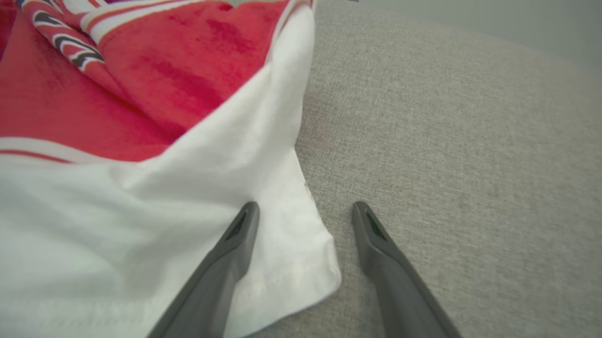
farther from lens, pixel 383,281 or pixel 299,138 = pixel 299,138
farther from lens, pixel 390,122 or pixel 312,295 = pixel 390,122
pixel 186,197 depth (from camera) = 8.0 cm
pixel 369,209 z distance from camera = 9.2 cm
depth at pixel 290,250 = 8.6 cm
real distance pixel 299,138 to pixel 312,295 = 7.1 cm
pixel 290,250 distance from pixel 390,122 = 8.8 cm
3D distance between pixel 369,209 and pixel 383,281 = 2.9 cm
